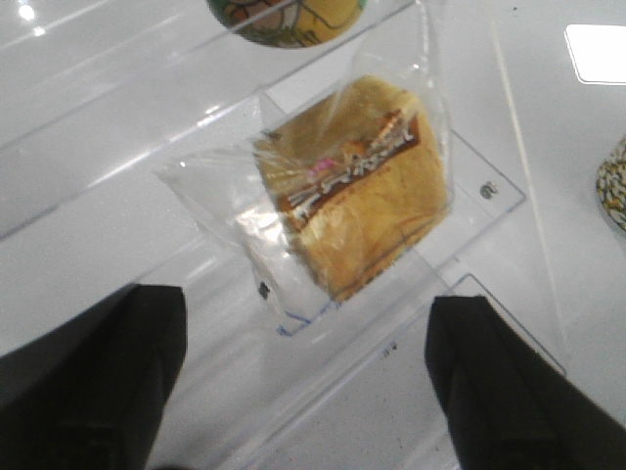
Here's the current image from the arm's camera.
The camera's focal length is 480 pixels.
> distance camera the spot at pixel (208, 455)
I need it in centimetres. Answer in a sentence.
It's roughly 28.7 cm from the lens.
> Work out how far the green printed can at (290, 20) is from the camera's viewpoint. I need it in centimetres. Tell me briefly.
About 16.8 cm.
> distance camera the bread at (356, 185)
I need it in centimetres. Answer in a sentence.
I'd estimate 18.7 cm.
> Can you tell me which is farther away, the spot at pixel (339, 70) or the spot at pixel (405, 284)? Tell me briefly.
the spot at pixel (339, 70)
> Work out how far the spot at pixel (526, 80) is from the green printed can at (290, 20). I need it in centimetres. Tell me briefly.
roughly 34.3 cm
> distance the spot at pixel (339, 70) and the bread at (356, 185)
I need it in centimetres. Tell me briefly.
~28.2 cm
> Can you measure the spot at pixel (99, 297) to the spot at pixel (405, 284)? I need it in centimetres. Answer in a sentence.
The distance is about 21.4 cm.
> Quick one: depth of the spot at pixel (274, 94)? I need it in centimetres. Tell me briefly.
Estimated at 42.6 cm.
